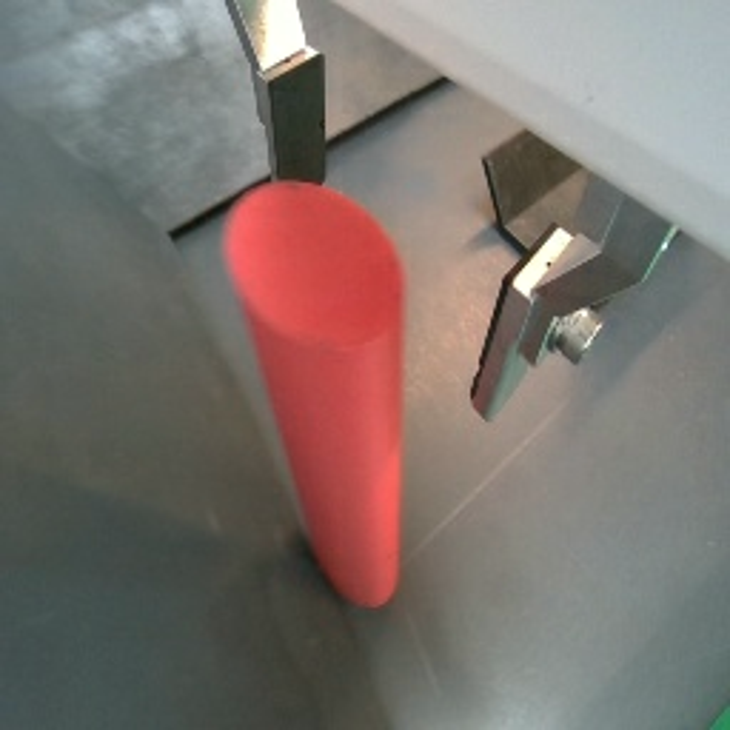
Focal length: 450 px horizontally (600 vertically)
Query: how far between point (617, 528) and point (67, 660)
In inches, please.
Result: About 9.3 inches.
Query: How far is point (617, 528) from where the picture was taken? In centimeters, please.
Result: I'd estimate 22.5 centimeters.
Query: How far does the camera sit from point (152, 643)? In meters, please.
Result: I'd estimate 0.141 meters.
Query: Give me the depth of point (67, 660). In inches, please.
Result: I'd estimate 4.9 inches.
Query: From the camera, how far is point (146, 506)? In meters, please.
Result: 0.173 meters or so.
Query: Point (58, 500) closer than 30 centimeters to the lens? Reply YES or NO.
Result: YES
